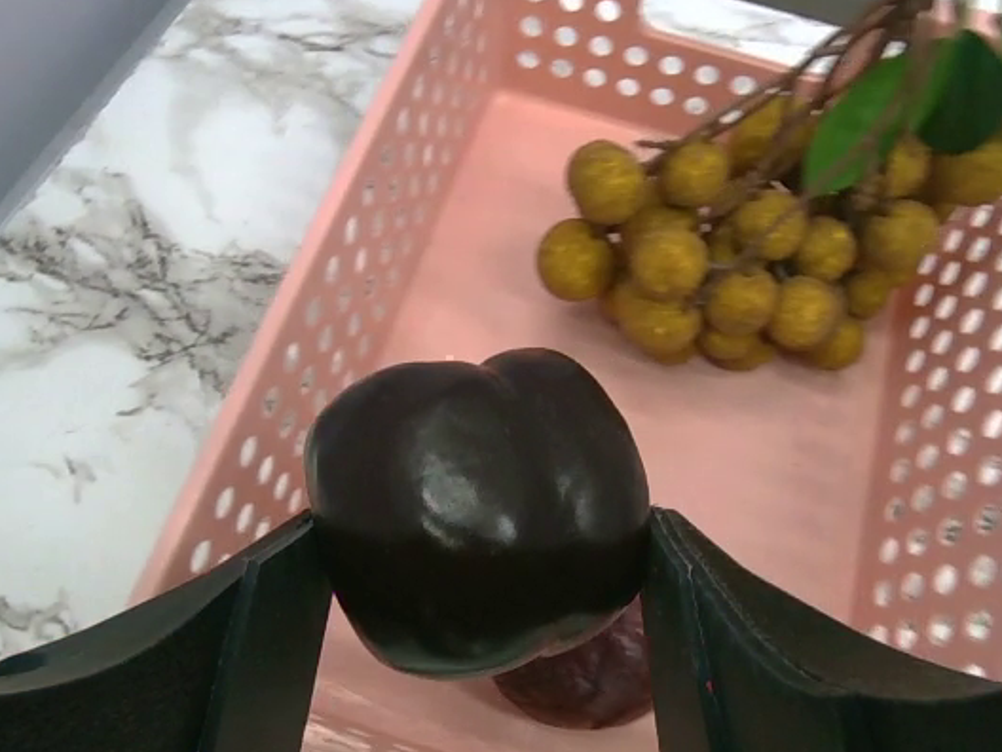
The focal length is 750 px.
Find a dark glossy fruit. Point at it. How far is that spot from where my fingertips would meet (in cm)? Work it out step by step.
Where the fingertips would meet: at (485, 526), depth ≈ 14.9 cm
Dark glossy fruit: at (479, 490), depth ≈ 11.7 cm
Ahead = object depth − fingertip depth = 11.7 − 14.9 = -3.2 cm
Right of the fingertips ≈ 0.1 cm
Down from the fingertips ≈ -0.9 cm
Straight-line distance = √(ahead² + right² + down²) = √((-3.2)² + 0.1² + (-0.9)²) = 3.3 cm
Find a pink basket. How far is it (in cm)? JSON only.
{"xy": [879, 488], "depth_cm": 26.7}
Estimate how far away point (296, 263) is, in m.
0.203
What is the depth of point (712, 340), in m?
0.245
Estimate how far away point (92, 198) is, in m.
0.303
